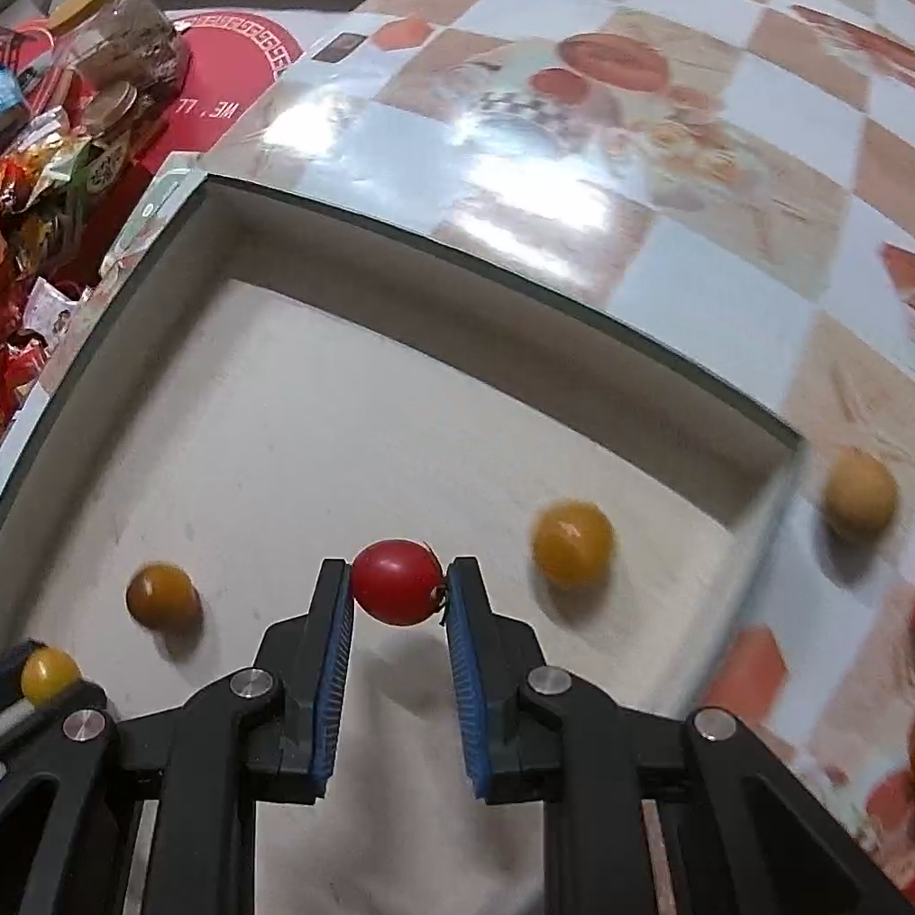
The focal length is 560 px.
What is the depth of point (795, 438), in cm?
11.0
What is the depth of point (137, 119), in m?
0.509
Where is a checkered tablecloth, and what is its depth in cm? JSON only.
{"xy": [724, 121], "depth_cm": 17.0}
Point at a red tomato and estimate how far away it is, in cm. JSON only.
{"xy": [397, 580], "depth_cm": 11.1}
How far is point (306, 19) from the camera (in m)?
1.074
